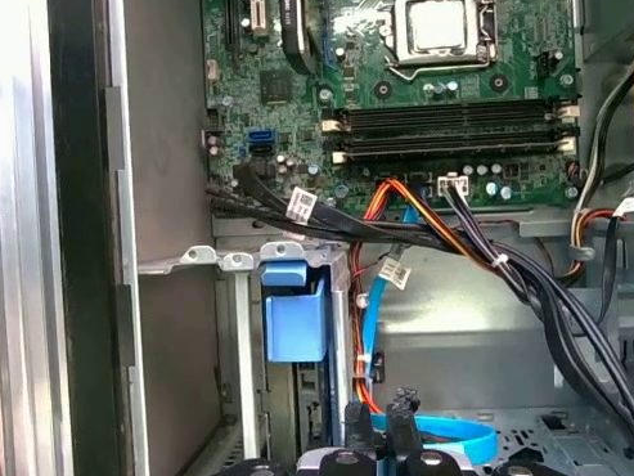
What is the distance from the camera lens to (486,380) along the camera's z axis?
0.350 meters

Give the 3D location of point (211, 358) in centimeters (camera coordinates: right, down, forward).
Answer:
(-7.1, 8.1, 35.0)

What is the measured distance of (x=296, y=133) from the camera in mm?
342

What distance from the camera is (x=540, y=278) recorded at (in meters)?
0.266

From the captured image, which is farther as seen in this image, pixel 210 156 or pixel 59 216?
pixel 210 156

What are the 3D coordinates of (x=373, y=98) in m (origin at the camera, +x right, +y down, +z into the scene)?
(0.038, -0.093, 0.335)

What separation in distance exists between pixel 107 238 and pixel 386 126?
192 mm

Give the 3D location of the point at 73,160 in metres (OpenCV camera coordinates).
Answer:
(-0.091, -0.029, 0.195)

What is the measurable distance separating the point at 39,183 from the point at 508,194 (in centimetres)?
33.6

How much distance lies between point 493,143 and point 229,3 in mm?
198

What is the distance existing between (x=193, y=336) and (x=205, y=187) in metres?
0.097

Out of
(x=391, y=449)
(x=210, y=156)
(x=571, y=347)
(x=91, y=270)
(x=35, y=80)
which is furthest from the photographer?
(x=35, y=80)

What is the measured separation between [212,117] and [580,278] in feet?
0.860

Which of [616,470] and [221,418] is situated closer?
[616,470]

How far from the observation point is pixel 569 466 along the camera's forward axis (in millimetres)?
274

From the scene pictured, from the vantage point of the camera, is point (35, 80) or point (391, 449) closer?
point (391, 449)

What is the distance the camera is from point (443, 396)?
0.355 m

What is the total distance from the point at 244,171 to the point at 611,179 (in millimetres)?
236

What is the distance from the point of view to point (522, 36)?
320mm

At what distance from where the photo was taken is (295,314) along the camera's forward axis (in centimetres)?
20.4

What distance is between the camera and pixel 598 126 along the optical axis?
12.31 inches

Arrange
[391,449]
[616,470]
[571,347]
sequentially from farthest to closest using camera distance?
[616,470]
[571,347]
[391,449]

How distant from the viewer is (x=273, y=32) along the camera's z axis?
0.342m
